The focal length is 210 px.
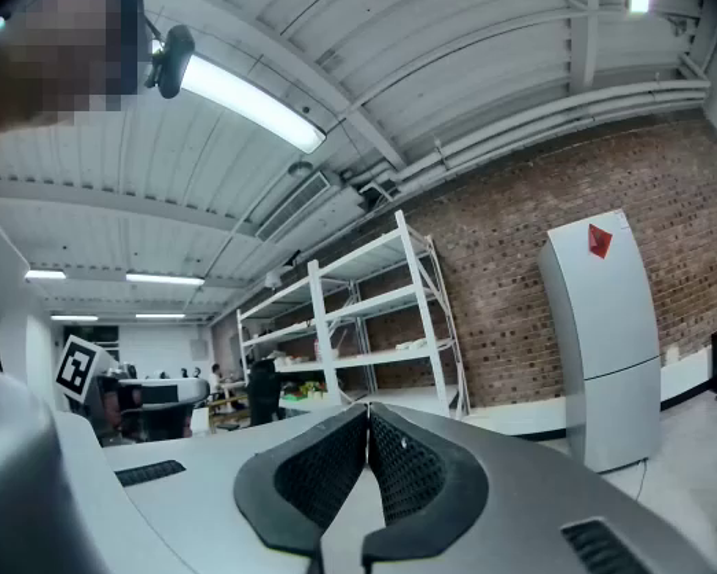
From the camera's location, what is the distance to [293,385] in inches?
101.52

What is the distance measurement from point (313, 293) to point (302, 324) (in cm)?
34.9

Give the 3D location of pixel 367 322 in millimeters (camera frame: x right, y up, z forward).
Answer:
(103, -403, 2348)

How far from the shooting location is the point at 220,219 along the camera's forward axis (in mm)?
2280

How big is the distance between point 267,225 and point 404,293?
1.92 meters

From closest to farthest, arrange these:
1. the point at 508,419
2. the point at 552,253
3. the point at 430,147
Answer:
the point at 552,253 → the point at 508,419 → the point at 430,147

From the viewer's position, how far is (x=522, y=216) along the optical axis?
4.805 feet

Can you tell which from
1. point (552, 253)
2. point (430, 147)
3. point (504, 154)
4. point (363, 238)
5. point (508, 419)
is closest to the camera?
point (552, 253)

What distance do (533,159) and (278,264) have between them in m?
4.03

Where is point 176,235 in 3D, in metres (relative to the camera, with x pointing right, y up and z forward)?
(-2.536, 0.759, 2.341)

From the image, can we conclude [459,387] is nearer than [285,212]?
Yes

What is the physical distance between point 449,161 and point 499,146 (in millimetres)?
466

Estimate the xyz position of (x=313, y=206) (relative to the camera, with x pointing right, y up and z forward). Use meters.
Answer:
(-0.493, 0.892, 2.205)

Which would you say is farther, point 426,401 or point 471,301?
point 471,301

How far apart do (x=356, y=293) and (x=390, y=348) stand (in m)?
0.75

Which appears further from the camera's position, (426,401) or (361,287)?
(361,287)

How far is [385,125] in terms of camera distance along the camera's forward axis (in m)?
1.63

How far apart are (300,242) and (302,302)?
0.84 metres

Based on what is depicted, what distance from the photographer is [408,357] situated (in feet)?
4.26

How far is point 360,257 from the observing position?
1.76 metres

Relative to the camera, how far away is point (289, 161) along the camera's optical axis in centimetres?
182.4

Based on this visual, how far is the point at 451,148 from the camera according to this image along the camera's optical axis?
4.867 feet

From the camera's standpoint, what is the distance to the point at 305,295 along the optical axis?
8.312 feet
